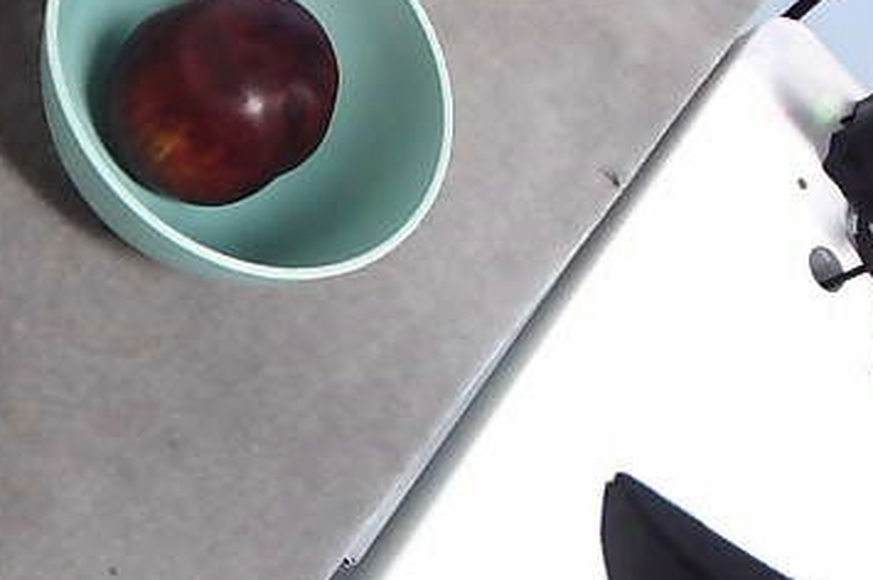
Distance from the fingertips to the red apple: 7.2 inches.
